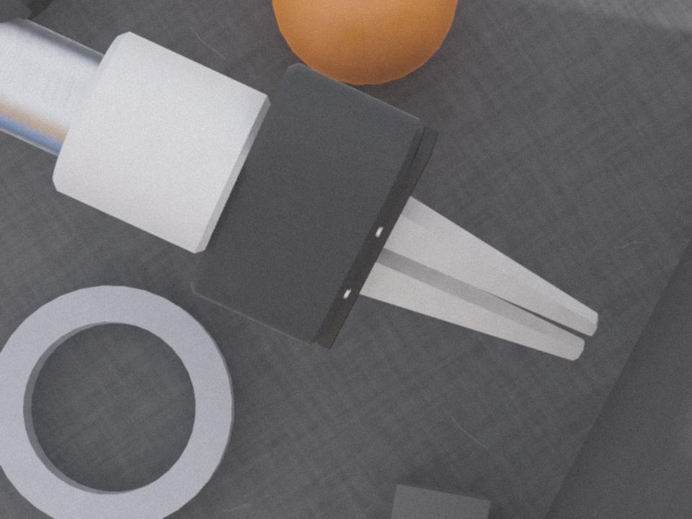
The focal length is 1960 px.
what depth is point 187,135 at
Maybe 0.755 m.

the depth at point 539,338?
Approximately 0.800 m.

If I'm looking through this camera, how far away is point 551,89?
It's roughly 0.896 m from the lens.

